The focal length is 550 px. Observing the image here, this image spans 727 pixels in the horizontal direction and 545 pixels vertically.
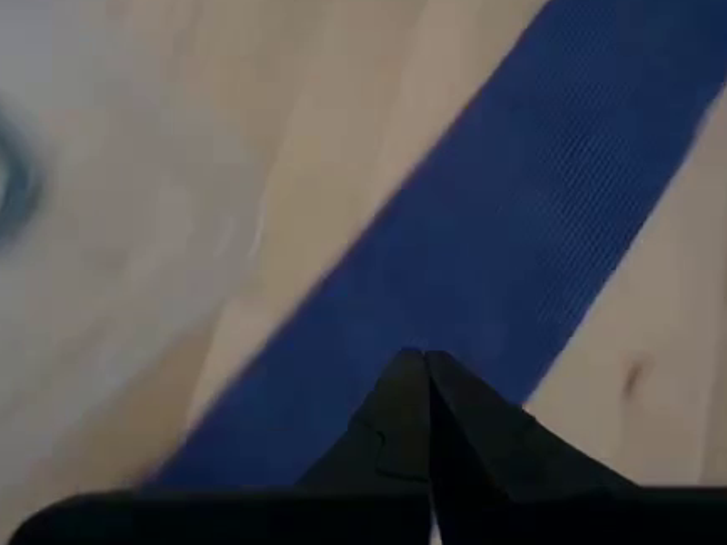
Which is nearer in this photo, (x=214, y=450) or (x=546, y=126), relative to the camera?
(x=214, y=450)

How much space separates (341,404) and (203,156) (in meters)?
0.116

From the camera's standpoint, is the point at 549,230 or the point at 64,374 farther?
the point at 549,230

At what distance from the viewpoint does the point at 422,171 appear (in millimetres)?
236

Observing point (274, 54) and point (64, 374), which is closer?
point (64, 374)

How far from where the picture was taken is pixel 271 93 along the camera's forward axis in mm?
236

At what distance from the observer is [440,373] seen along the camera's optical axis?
0.301 feet

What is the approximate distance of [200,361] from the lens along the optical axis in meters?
0.212

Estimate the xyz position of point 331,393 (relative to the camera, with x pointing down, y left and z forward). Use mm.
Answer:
(48, 12, 214)

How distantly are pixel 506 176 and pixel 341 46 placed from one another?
0.307 feet

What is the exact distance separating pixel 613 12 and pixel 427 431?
0.264 m

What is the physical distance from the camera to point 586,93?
249mm

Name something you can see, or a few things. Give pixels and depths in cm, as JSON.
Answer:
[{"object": "strip", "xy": [576, 227], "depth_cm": 23.8}]

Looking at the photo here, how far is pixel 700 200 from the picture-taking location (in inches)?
9.79

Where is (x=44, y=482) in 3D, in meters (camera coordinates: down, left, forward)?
(0.077, 0.117, 0.199)

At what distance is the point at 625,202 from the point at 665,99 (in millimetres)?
57

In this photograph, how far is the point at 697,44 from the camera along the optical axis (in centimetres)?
26.2

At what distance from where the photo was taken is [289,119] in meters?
0.234
